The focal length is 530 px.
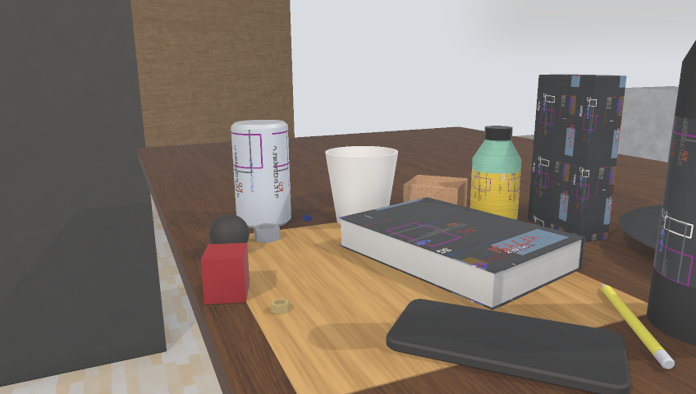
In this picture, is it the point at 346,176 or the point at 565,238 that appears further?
the point at 346,176

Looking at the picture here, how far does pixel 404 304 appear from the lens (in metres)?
0.420

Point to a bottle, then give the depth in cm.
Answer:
(496, 174), 57.3 cm

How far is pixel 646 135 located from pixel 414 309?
2.427 metres

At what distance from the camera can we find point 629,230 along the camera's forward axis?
1.746 ft

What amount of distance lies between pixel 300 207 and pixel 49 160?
937 millimetres

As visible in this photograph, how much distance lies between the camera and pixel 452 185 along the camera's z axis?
64.4 centimetres

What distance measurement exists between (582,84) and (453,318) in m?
0.305

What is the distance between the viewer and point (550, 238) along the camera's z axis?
479 mm

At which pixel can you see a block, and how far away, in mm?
[225,273], 420 mm

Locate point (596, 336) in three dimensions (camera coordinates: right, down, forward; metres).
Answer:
(0.166, 0.093, 0.353)

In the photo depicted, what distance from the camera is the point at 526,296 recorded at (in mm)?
433

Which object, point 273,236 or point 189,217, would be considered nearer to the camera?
point 273,236

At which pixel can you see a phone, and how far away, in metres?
[514, 345], 0.342 metres

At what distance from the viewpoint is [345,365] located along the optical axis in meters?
0.336

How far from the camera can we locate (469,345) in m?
0.342

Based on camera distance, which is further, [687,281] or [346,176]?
[346,176]

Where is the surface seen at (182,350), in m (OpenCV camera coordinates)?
(-0.497, 0.460, 1.583)

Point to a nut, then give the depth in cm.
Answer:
(280, 305), 40.5 cm

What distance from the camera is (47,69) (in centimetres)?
129.1

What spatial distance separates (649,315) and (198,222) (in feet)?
1.599
